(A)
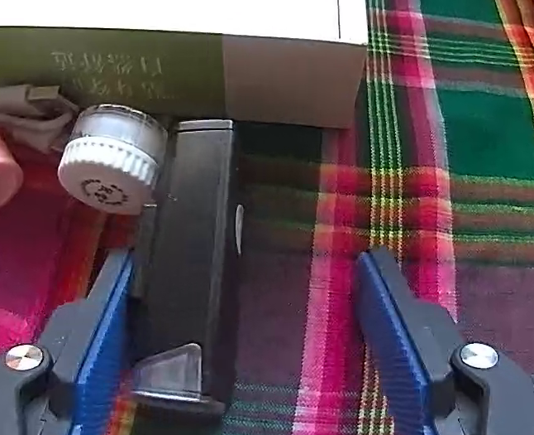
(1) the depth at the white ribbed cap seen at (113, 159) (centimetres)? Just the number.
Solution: 11.5
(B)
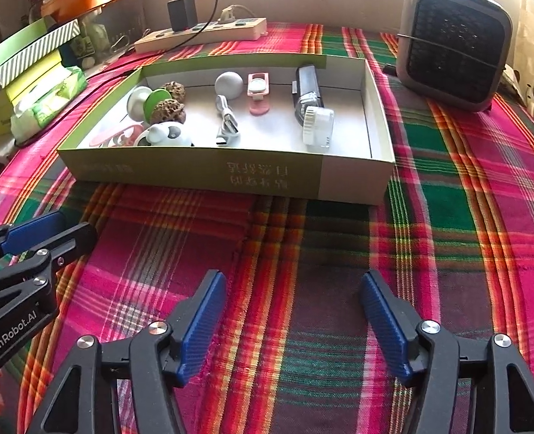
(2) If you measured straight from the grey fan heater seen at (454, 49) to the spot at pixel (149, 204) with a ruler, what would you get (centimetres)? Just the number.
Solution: 29.2
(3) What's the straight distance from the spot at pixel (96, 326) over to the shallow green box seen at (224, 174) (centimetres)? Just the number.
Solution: 11.4
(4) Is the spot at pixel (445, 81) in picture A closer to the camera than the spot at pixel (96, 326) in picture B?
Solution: No
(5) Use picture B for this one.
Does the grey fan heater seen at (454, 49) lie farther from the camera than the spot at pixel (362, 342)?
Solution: Yes
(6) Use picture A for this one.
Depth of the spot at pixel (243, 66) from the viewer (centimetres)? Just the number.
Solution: 12.9
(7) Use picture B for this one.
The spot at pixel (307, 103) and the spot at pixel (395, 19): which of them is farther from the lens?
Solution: spot at pixel (395, 19)
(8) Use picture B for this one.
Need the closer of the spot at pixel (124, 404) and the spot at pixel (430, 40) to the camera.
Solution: spot at pixel (124, 404)
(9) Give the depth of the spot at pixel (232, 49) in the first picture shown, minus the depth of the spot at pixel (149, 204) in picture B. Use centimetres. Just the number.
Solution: -3.8
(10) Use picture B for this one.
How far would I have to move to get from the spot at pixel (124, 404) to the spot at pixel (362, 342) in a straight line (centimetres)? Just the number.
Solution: 12.0
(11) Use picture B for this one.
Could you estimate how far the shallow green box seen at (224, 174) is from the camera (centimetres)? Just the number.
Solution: 14.6
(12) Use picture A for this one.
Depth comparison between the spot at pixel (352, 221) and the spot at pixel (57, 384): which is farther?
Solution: spot at pixel (352, 221)
